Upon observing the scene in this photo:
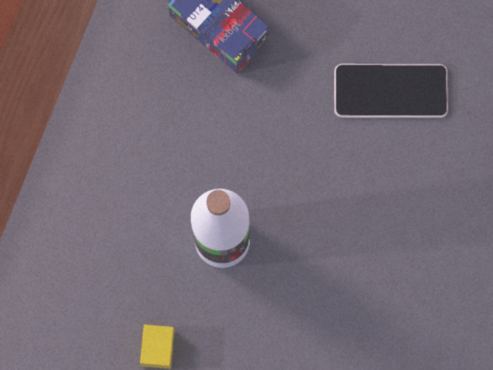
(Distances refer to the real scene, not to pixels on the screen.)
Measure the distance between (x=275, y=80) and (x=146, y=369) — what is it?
1.461ft

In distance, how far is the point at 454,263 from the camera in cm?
293.5

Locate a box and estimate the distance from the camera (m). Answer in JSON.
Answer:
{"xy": [223, 28], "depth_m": 2.927}

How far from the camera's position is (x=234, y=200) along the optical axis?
8.982ft

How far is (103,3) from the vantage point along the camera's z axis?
3009 millimetres

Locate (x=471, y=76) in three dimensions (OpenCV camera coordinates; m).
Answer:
(0.317, -0.153, 2.985)

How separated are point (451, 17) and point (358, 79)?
0.161 metres

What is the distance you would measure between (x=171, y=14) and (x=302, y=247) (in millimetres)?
378

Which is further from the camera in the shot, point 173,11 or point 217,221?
point 173,11

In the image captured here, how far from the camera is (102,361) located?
9.554 feet

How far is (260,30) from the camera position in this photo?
2927 mm

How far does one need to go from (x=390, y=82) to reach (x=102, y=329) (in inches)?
20.96

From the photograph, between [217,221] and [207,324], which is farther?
[207,324]

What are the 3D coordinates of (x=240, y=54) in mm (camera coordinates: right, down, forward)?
(-8, -180, 2920)

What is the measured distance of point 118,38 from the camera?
2.999m

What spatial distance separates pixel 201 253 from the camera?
113.57 inches

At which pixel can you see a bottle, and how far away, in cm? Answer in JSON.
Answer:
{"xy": [220, 227], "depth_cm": 271.7}

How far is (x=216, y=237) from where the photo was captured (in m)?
2.735

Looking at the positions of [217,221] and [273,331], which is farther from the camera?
[273,331]
